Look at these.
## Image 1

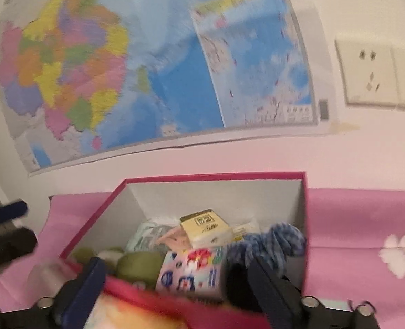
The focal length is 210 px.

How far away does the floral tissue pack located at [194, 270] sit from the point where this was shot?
Around 190 mm.
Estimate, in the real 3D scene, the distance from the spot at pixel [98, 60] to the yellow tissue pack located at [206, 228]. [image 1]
Around 334 mm.
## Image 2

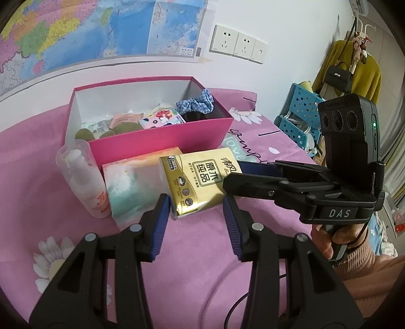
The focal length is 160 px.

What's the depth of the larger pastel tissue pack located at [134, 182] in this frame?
Around 178 mm.
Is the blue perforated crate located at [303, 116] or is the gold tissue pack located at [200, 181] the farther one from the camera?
The blue perforated crate.
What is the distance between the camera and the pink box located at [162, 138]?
Around 220 mm.
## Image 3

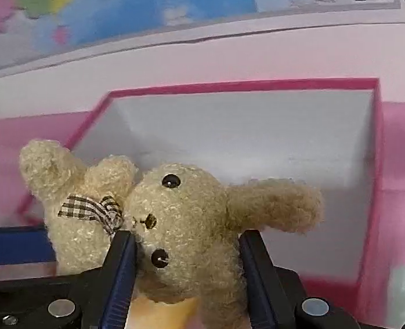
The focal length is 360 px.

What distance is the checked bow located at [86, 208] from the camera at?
Around 123 mm.
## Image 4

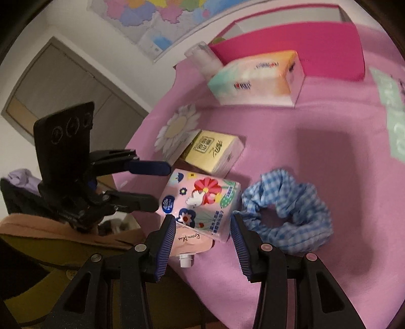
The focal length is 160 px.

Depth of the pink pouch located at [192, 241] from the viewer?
Around 155 mm.
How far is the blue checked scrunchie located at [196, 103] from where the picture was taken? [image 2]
Around 271 mm.
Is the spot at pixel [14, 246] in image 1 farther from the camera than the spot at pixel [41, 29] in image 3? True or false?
False.
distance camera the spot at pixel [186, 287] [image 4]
Around 134 mm.
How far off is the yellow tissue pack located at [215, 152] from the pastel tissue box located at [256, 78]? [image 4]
Around 103 mm.
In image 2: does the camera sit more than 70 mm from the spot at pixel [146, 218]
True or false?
True.
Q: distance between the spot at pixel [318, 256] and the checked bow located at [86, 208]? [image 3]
Around 213 mm.
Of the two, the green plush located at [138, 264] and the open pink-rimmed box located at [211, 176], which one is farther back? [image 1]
The open pink-rimmed box.
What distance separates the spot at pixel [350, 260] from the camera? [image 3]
Around 260 mm.
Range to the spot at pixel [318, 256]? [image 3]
Around 276 mm.
